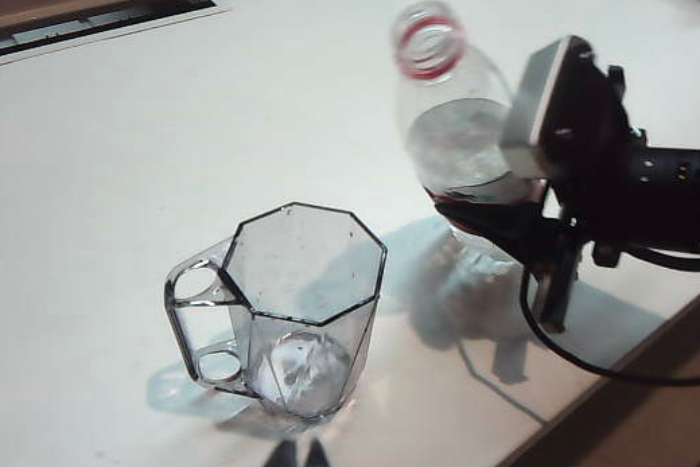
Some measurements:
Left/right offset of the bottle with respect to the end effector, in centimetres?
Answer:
Right: 5.6 cm.
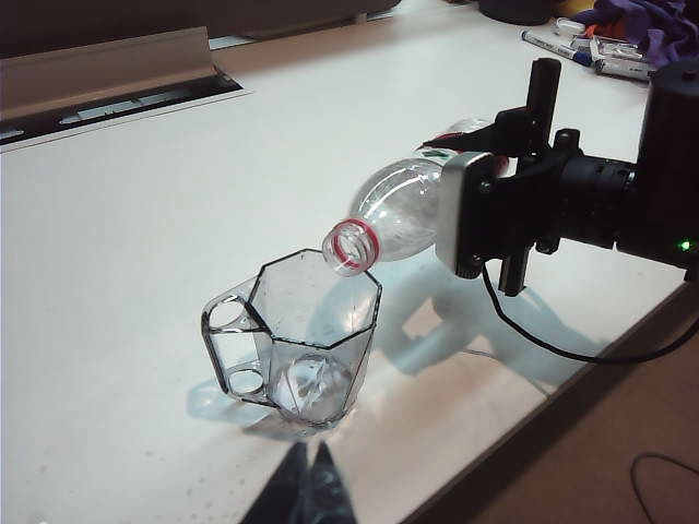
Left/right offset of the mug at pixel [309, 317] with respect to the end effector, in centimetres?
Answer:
Left: 2.7 cm.
